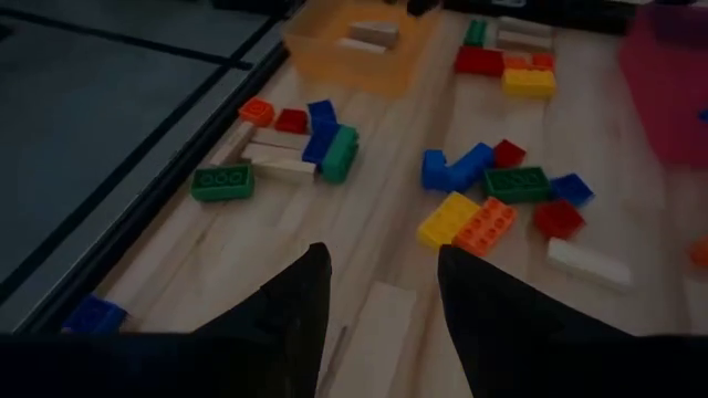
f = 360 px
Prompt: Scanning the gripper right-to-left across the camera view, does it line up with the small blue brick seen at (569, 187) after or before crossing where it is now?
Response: Before.

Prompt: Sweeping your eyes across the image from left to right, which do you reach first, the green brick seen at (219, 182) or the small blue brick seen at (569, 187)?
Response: The green brick.

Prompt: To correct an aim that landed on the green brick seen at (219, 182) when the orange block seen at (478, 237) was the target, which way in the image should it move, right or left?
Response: Right.

